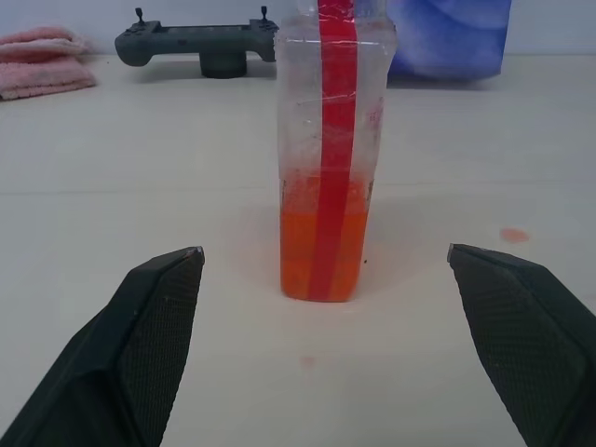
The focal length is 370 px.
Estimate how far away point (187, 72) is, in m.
0.53
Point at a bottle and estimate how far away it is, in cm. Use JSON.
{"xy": [336, 46], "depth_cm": 13.8}
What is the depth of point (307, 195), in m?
0.17
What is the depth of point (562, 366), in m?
0.06
